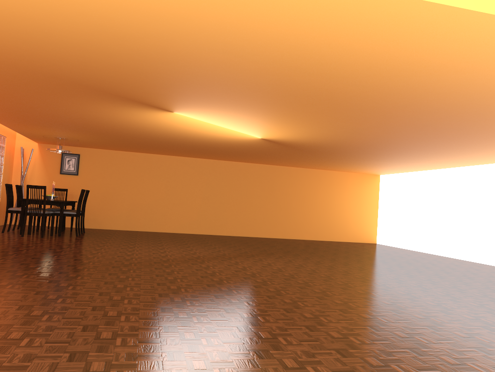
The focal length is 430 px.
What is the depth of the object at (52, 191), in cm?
724.9
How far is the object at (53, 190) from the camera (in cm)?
775.6
